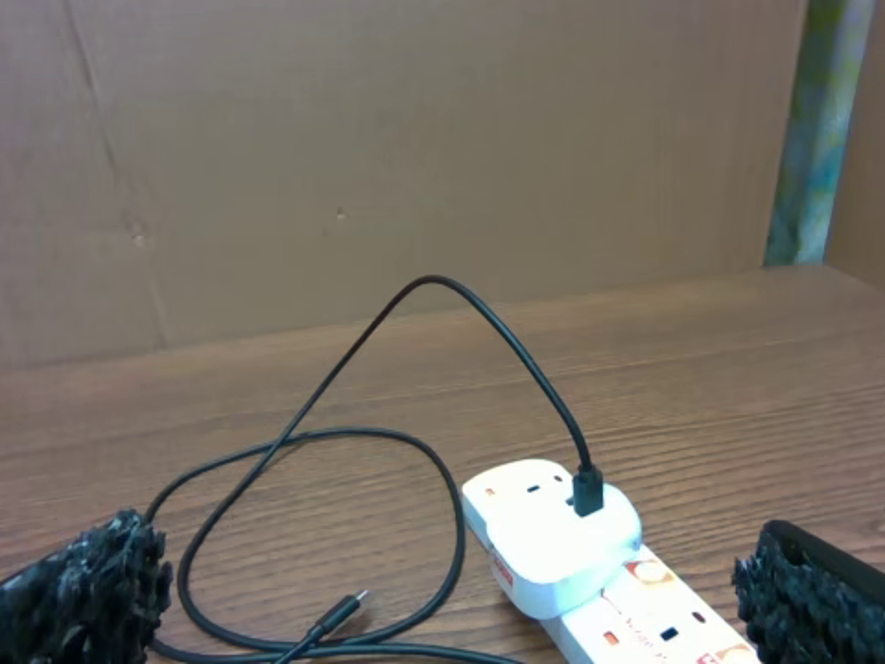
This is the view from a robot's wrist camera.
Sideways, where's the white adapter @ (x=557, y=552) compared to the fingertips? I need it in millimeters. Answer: Right 40 mm.
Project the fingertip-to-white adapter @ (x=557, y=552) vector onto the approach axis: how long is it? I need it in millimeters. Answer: About 127 mm.
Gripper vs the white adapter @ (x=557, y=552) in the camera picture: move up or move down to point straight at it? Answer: Down.
